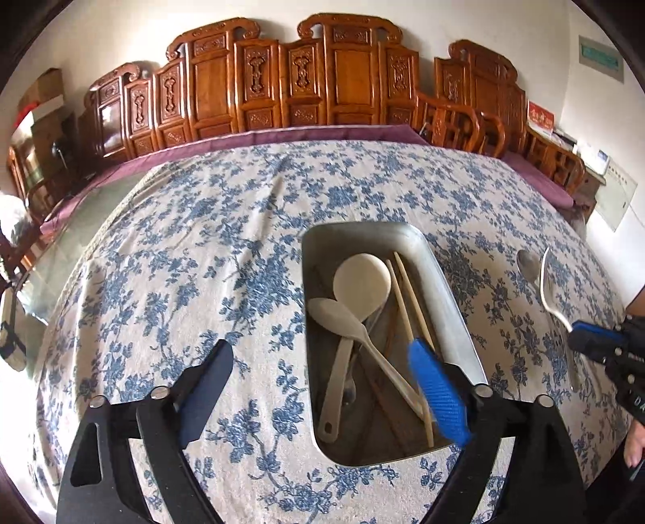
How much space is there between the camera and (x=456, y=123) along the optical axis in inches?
27.92

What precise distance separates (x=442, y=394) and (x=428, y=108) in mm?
1230

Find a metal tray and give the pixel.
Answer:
[444,282]

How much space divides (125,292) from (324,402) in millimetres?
281

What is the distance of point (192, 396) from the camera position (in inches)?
2.60

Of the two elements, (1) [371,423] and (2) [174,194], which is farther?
(2) [174,194]

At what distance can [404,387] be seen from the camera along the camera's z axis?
0.173 m

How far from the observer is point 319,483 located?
134 millimetres

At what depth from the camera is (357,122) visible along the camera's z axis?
3.467ft

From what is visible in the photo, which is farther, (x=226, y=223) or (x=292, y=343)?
(x=226, y=223)

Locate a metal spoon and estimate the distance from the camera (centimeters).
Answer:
(528,264), 26.4 centimeters

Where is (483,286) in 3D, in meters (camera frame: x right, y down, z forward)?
(0.196, 0.014, 0.256)

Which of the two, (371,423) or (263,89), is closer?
(371,423)

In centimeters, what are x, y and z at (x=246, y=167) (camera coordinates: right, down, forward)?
(-15.7, -22.3, 46.5)

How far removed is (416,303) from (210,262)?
24.0cm

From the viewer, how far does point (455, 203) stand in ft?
1.239

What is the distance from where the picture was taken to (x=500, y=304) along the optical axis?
23.7 cm

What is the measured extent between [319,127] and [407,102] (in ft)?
1.601

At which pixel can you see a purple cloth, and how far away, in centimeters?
(282, 135), 93.6 centimeters

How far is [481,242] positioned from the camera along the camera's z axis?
0.309 m
